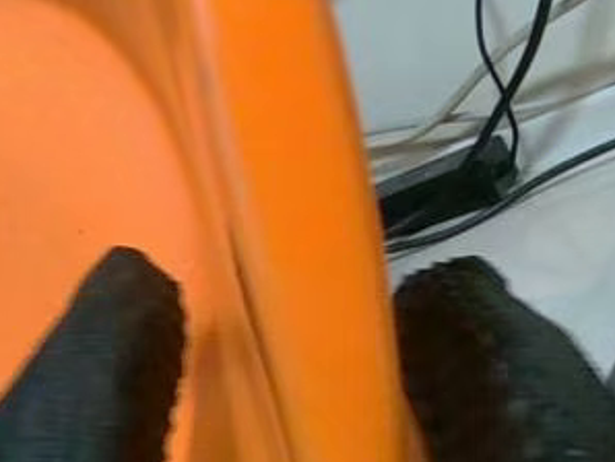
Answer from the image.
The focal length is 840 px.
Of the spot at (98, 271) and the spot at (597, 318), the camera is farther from the spot at (597, 318).
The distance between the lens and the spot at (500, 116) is 52.4 centimeters.
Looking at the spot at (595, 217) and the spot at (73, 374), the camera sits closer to the spot at (73, 374).
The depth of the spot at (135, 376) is 7.4 centimeters.
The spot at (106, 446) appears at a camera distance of 6.5 centimeters.
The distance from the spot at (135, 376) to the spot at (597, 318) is 31.9 centimeters.
